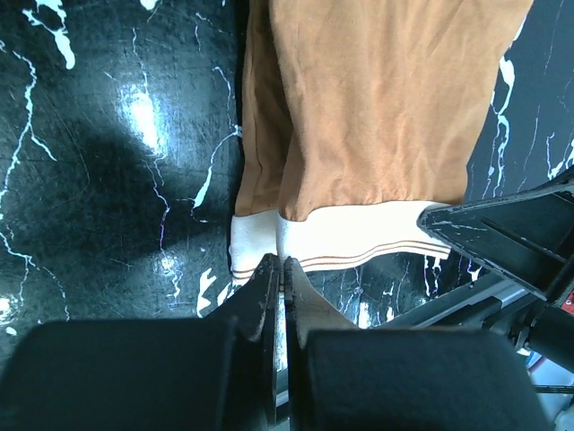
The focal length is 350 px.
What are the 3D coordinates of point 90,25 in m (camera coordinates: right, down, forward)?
(-0.066, -0.065, 0.115)

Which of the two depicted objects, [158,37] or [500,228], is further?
[500,228]

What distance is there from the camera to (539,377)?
46.9cm

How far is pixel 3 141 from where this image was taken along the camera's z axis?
0.372ft

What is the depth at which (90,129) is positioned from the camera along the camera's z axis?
0.12 metres

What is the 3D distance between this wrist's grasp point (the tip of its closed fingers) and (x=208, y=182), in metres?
0.05

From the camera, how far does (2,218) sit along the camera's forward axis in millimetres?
120

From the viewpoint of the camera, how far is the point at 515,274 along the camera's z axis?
203 mm

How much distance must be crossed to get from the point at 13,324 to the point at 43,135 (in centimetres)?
7.4

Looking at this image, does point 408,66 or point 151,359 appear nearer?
point 151,359

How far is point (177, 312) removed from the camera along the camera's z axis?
167 mm

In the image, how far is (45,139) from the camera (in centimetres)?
11.9

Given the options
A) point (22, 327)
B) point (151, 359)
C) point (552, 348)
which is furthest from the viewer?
point (552, 348)

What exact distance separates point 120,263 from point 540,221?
0.736 feet

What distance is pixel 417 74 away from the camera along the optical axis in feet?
0.61

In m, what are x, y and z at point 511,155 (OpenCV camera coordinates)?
(0.178, -0.050, 0.277)

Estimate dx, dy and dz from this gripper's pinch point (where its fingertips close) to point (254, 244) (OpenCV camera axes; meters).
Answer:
(-0.015, -0.007, 0.023)

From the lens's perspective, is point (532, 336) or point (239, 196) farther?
point (532, 336)

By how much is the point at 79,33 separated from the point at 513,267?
238mm

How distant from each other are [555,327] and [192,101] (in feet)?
1.36

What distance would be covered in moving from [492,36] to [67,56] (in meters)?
0.21

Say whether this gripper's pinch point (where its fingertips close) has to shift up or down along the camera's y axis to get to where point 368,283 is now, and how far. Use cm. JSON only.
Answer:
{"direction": "down", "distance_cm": 2.4}

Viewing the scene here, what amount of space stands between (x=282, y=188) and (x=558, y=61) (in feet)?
0.86

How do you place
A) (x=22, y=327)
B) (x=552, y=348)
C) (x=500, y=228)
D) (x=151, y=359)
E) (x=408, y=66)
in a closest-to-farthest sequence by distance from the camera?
(x=151, y=359)
(x=22, y=327)
(x=408, y=66)
(x=500, y=228)
(x=552, y=348)

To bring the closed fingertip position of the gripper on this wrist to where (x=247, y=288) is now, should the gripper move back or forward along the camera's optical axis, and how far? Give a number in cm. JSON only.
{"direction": "back", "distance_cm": 4.7}

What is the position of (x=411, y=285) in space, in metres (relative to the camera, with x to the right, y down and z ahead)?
(0.092, 0.050, 0.262)

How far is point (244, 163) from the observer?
161 millimetres
